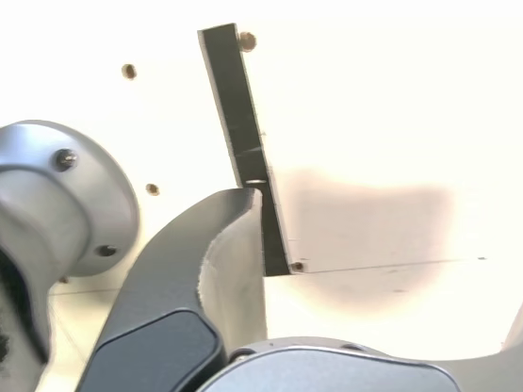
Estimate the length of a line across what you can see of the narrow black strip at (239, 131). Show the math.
Real size ≈ 14.9 cm
Opposite edges: (216, 27), (272, 275)
Size in pixels = √((272 - 216)² + (275 - 27)²) = 254 px
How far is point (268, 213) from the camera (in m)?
0.225
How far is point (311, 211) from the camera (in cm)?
22.0
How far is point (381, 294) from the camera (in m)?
0.246
